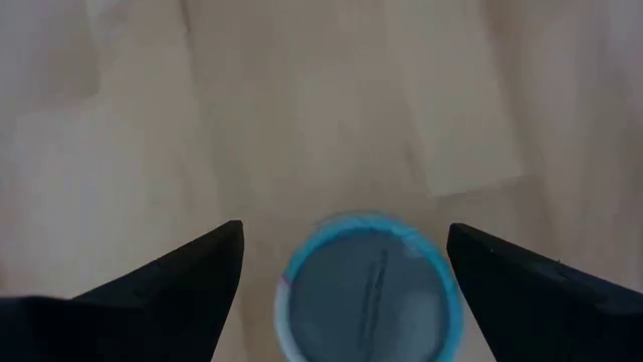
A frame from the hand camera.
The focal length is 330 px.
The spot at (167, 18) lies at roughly 15.3cm from the camera.
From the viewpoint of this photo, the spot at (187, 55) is 15.1cm away.
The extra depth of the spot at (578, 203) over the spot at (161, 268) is 6.6cm.
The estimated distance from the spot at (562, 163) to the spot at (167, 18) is 19.1cm.
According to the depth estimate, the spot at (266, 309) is 14.1cm from the camera.
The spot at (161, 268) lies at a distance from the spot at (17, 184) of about 13.7cm.
